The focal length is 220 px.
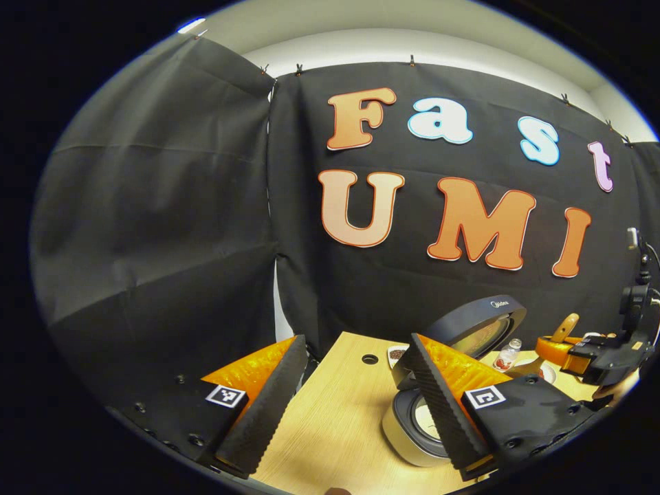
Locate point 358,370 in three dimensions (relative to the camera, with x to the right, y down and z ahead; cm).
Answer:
(7.9, 44.3, 59.0)

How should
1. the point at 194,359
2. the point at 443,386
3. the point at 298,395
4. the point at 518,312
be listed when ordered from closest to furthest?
the point at 443,386, the point at 518,312, the point at 298,395, the point at 194,359

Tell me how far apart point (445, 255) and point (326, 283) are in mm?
515

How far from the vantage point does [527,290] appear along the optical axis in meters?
0.542

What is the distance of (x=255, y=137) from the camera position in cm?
78.0

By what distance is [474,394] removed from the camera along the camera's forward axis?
2.20 inches

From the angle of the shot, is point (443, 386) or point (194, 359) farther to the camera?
point (194, 359)

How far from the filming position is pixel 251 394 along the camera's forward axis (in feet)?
0.246

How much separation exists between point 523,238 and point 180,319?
3.701 feet

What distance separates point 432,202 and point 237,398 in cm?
72.9

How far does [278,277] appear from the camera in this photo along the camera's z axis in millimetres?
968

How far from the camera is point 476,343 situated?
29.1cm

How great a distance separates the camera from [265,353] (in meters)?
0.120

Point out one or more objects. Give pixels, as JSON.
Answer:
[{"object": "rice cooker", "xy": [412, 426]}, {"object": "wooden table", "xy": [328, 426]}]

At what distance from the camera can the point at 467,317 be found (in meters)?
0.218

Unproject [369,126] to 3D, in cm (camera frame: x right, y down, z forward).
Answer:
(13.2, -51.6, 69.4)

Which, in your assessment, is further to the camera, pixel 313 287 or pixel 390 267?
pixel 313 287

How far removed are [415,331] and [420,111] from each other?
3.146 feet
